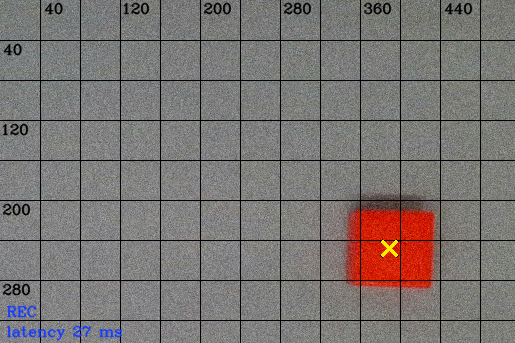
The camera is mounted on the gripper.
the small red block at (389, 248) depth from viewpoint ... 0.494 meters
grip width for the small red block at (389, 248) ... 0.049 meters
